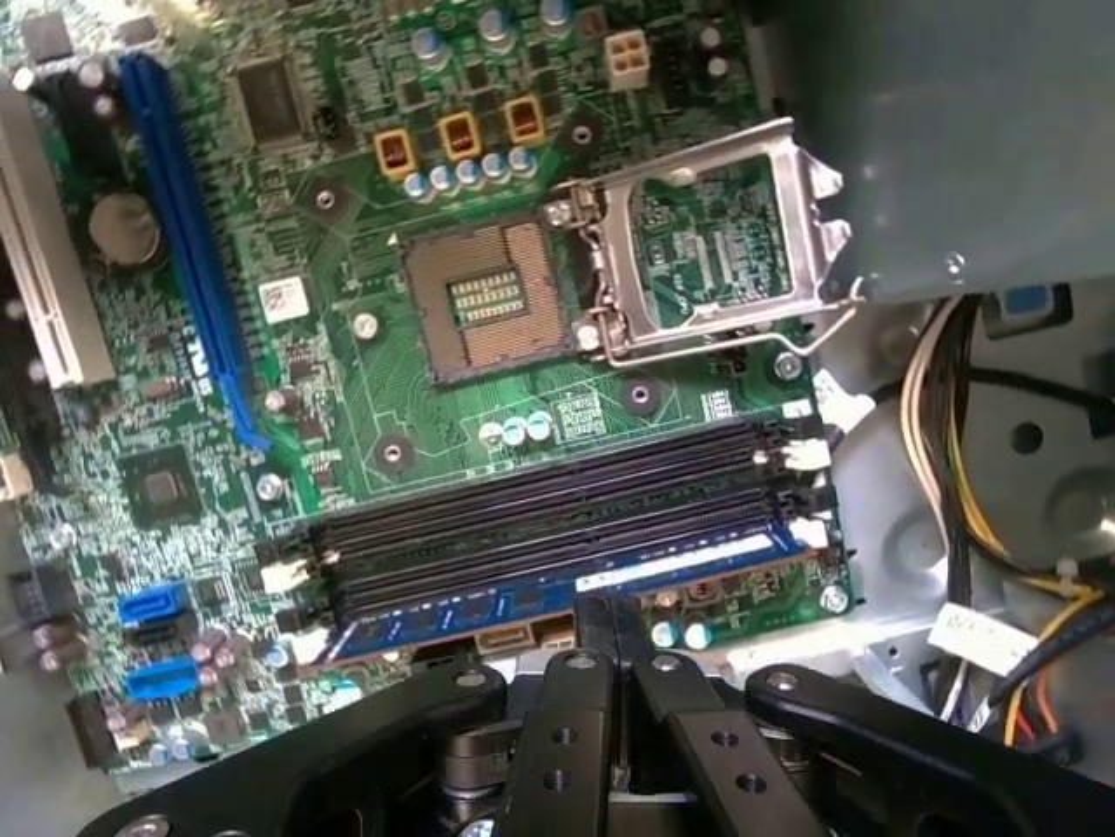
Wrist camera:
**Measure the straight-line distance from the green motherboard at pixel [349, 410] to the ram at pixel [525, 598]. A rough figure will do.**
7 cm

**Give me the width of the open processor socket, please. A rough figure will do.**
4 cm

